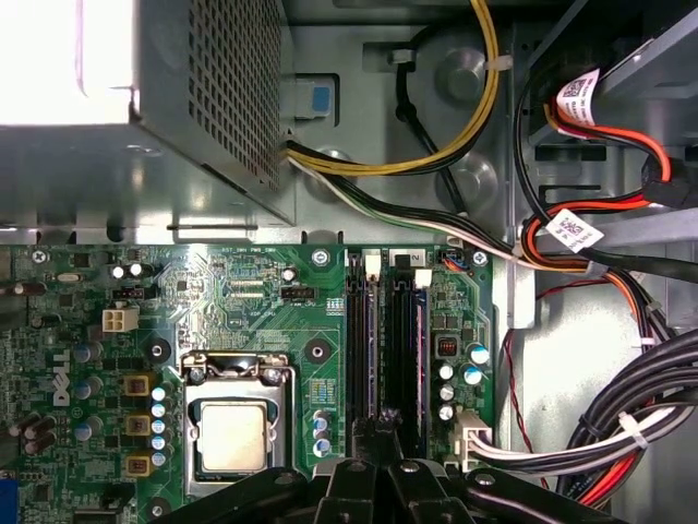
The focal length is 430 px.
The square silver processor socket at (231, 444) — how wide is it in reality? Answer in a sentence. Width-wise, the square silver processor socket at (231, 444) comes in at 1.2 in.
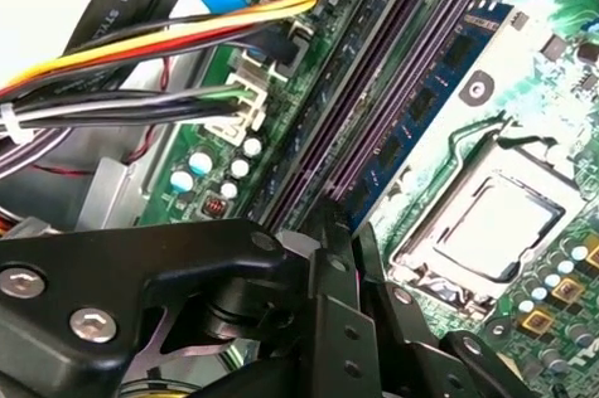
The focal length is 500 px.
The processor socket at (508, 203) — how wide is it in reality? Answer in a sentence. Width-wise, the processor socket at (508, 203) comes in at 2.6 in.
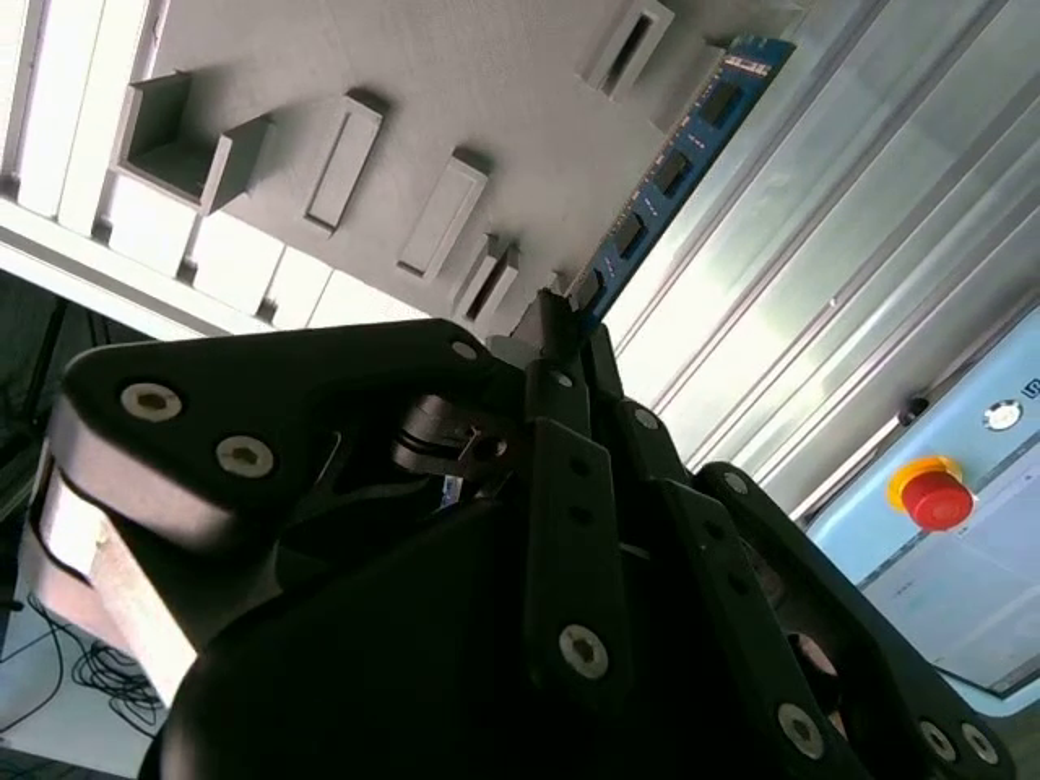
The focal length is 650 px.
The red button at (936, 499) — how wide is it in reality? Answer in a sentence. Width-wise, the red button at (936, 499) comes in at 1.1 in.
